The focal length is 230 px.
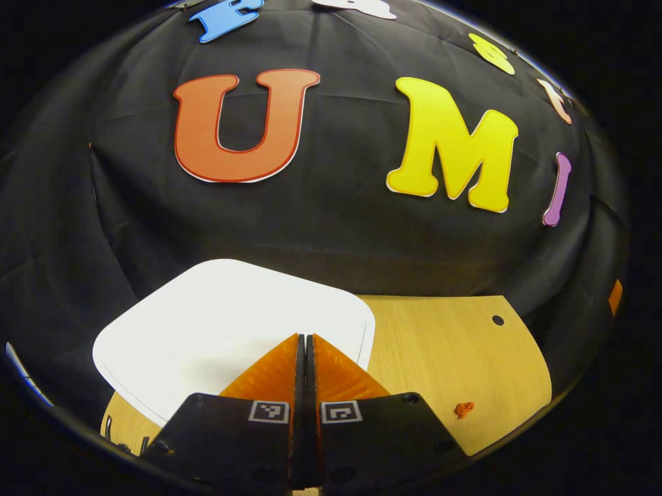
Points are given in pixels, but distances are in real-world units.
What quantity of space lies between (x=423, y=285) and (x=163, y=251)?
696 millimetres

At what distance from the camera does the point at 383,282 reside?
21.28 inches

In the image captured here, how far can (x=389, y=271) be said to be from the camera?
1.699 ft

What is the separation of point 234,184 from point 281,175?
97mm

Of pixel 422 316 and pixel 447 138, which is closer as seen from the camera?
pixel 447 138

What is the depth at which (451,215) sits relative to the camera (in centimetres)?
42.9

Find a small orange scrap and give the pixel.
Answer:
(463, 410)

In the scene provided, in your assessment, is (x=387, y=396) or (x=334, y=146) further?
(x=334, y=146)

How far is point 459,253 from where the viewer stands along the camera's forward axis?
487 mm

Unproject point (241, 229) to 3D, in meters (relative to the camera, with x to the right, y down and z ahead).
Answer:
(-0.186, -0.046, 0.433)

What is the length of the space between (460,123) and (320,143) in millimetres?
296

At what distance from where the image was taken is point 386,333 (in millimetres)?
477

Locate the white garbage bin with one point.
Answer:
(215,317)

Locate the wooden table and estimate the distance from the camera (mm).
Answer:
(449,358), 405 mm

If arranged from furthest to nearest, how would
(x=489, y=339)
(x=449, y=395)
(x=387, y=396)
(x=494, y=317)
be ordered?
(x=494, y=317)
(x=489, y=339)
(x=449, y=395)
(x=387, y=396)

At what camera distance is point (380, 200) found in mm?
414

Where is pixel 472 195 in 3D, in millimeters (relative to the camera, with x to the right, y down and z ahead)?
(311, -131, 400)

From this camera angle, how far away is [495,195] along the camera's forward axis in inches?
15.60

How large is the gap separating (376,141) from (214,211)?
35.7 cm

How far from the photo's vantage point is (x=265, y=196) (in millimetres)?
402
